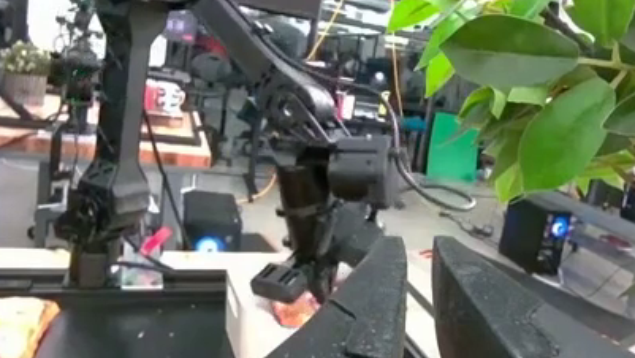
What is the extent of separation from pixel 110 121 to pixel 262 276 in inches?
10.65

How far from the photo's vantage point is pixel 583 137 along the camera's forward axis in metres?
0.163

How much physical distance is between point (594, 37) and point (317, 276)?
453mm

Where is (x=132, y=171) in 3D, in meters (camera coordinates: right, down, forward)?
(-0.228, -0.009, 0.675)

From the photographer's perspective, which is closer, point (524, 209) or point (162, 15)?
point (162, 15)

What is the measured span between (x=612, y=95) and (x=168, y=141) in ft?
5.682

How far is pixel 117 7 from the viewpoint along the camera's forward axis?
604mm

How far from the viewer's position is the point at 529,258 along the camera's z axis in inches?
132.78

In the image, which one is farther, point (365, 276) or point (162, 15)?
point (162, 15)

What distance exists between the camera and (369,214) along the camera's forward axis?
59.4cm

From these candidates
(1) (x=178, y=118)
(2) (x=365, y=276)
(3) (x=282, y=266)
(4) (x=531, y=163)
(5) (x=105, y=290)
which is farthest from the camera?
(1) (x=178, y=118)

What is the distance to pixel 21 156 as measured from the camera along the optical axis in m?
1.602

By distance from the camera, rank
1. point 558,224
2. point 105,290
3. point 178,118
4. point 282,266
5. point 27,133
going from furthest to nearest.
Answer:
point 558,224 → point 178,118 → point 27,133 → point 105,290 → point 282,266

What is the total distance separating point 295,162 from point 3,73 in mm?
1677

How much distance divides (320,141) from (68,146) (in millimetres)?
1290

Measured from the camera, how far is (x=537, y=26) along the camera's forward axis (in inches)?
6.38

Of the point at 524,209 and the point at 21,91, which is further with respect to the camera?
the point at 524,209

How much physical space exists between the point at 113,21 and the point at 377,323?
2.061ft

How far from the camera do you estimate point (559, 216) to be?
3.265 metres

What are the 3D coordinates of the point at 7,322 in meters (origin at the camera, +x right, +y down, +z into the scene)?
(-0.313, 0.146, 0.562)

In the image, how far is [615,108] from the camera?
15.8 cm

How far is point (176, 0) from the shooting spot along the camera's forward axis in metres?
0.584

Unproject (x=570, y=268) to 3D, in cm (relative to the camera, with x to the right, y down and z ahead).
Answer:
(173.4, 61.3, 334.8)
